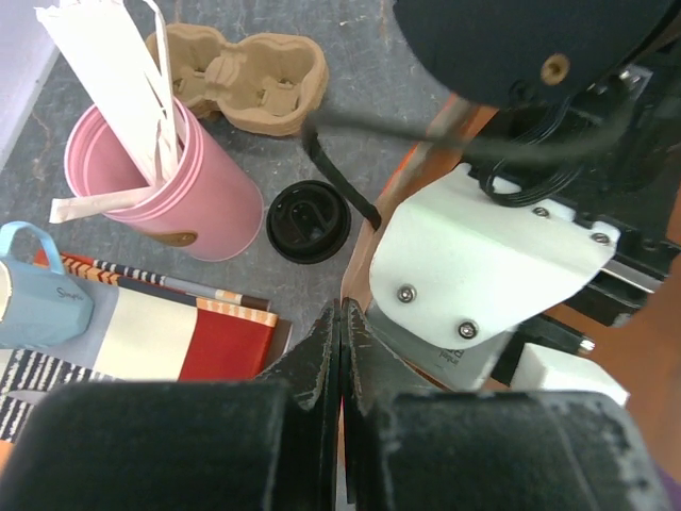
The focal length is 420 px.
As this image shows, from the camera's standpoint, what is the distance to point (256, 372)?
403mm

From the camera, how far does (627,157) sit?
139 millimetres

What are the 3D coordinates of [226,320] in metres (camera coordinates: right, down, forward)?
(-0.121, 0.064, 0.418)

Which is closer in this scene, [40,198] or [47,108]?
[40,198]

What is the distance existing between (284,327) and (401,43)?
346 mm

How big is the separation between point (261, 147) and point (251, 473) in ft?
1.547

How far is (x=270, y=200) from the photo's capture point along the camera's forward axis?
17.82 inches

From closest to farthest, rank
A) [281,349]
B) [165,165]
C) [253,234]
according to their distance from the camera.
[165,165] → [281,349] → [253,234]

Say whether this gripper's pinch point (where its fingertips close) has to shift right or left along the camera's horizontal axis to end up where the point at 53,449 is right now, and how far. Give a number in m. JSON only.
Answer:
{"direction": "left", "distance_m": 0.020}

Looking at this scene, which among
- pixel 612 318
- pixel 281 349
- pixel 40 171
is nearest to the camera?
pixel 612 318

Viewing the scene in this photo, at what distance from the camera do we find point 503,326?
0.379ft

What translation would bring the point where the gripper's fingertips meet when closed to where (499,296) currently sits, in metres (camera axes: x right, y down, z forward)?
(0.044, -0.008, -0.034)

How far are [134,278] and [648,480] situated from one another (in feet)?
1.613

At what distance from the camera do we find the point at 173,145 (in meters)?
0.331

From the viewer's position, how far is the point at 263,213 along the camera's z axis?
1.474 ft

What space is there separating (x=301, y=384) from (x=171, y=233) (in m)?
0.309

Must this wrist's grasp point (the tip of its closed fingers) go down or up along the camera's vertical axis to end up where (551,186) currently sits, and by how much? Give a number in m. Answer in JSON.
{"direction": "up", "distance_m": 0.042}

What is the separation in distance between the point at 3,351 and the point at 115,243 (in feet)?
0.544

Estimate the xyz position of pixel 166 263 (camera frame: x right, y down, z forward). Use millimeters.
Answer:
(-197, 7, 455)

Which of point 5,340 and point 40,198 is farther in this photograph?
point 40,198

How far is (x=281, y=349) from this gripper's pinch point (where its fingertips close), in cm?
27.6

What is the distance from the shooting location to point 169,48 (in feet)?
1.531

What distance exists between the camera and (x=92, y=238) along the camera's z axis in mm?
478

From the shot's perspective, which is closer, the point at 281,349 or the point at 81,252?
the point at 281,349

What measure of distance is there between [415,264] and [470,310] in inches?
0.81

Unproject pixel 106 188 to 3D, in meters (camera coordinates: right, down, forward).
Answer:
(-0.205, -0.058, 0.354)

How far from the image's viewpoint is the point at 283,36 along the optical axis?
0.428 meters
